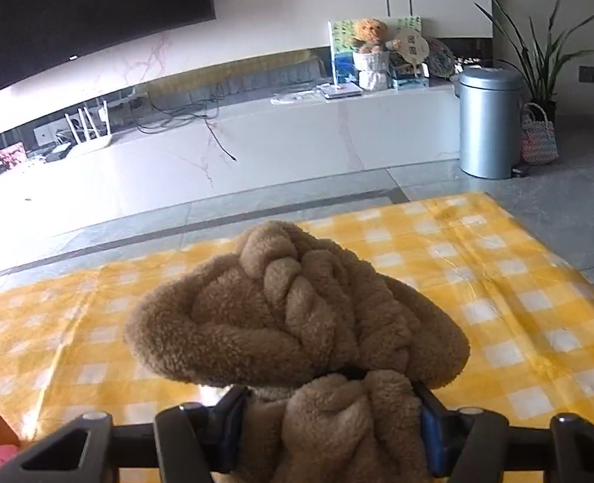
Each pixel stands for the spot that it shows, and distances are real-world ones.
spatial distance the spot at (544,274) to the spot at (297,212): 1.1 m
far object the spot at (417,57) vs the spot at (544,274): the spot at (417,57)
the spot at (297,212) distance from viewpoint: 1.5 m
the spot at (545,12) distance from lens: 1.6 m
camera range to the spot at (236,58): 1.7 m
the spot at (179,79) depth: 1.7 m
3D dist the spot at (296,313) to the spot at (179,79): 1.8 m
